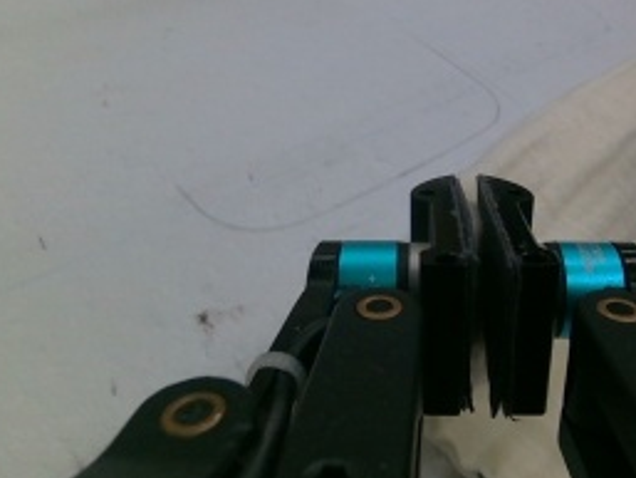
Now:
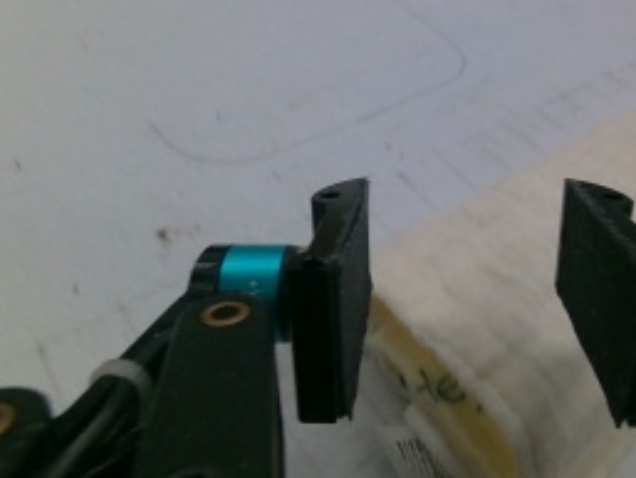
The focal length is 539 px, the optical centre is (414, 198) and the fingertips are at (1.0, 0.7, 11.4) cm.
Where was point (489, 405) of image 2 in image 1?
out of view
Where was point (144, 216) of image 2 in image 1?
[182, 298]
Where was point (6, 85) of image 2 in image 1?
[25, 151]
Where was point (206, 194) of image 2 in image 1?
[247, 268]
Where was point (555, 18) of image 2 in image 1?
[581, 53]
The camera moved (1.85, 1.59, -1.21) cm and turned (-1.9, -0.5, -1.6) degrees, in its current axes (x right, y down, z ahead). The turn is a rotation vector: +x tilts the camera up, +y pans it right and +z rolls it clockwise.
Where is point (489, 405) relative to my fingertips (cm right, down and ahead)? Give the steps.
Same point in image 1: out of view, so can't triangulate
Estimated depth ≈ 10.7 cm
Right of the camera = (x − centre x) × depth / focal length = (489 − 414) × 10.7 / 539 = 1.5 cm
Down from the camera = (y − centre y) × depth / focal length = (405 − 198) × 10.7 / 539 = 4.1 cm
Offset = (right, down, depth) − fingertips = (1.5, 4.1, 10.7) − (1.0, 0.7, 11.4) = (0.5, 3.4, -0.7) cm
Between the fingers? no
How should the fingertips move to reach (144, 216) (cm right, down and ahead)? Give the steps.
Same point in image 1: (182, 298)
Lens distortion: small
Corrected for the turn = (182, 298) rotated by (1.9, 0.5, 1.6) degrees = (186, 273)
Shift in y = 273 − 216 = 57 px
Pixels from centre = 273 − 198 = 75 px
Depth = (focal length × move down − pixels from centre × move ahead) / shift = (539 × 1.59 − 75 × (-1.21)) / 57 = (857.01 − (-90.75)) / 57 = 947.76 / 57 = 16.6 cm
Right of the camera = (x − centre x) × depth / focal length = (144 − 414) × 16.6 / 539 = -8.3 cm
Down from the camera = (y − centre y) × depth / focal length = (216 − 198) × 16.6 / 539 = 0.6 cm
Offset = (right, down, depth) − fingertips = (-8.3, 0.6, 16.6) − (1.0, 0.7, 11.4) = (-9.3, -0.1, 5.2) cm
Between the fingers? no
